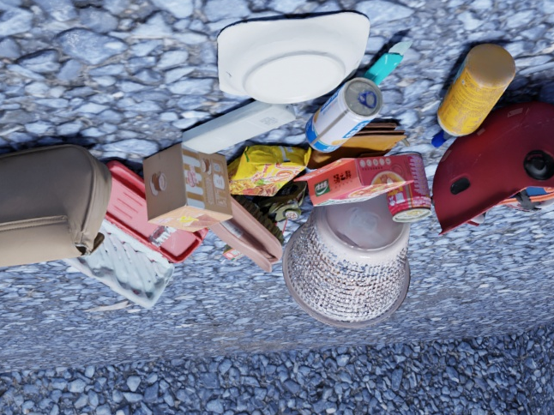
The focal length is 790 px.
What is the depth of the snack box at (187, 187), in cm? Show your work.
Opposite edges: (145, 187), (228, 187)
Physical size ≈ 11.6 cm
Apparent size = 228 - 145 = 83 px
Depth = focal length * physical size / apparent size = 790 * 11.6 / 83 = 110.4 cm
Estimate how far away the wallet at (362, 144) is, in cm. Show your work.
Opposite edges: (308, 168), (399, 124)
Physical size ≈ 14.3 cm
Apparent size = sqrt((399 - 308)^2 + (168 - 124)^2) = 101 px
Depth = focal length * physical size / apparent size = 790 * 14.3 / 101 = 111.9 cm
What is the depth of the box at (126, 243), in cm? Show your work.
Opposite edges: (111, 178), (205, 234)
Physical size ≈ 15.6 cm
Apparent size = sqrt((205 - 111)^2 + (234 - 178)^2) = 109 px
Depth = focal length * physical size / apparent size = 790 * 15.6 / 109 = 113.1 cm
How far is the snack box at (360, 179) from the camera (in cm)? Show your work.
Opposite edges: (297, 179), (422, 166)
Physical size ≈ 17.9 cm
Apparent size = sqrt((422 - 297)^2 + (179 - 166)^2) = 126 px
Depth = focal length * physical size / apparent size = 790 * 17.9 / 126 = 112.2 cm
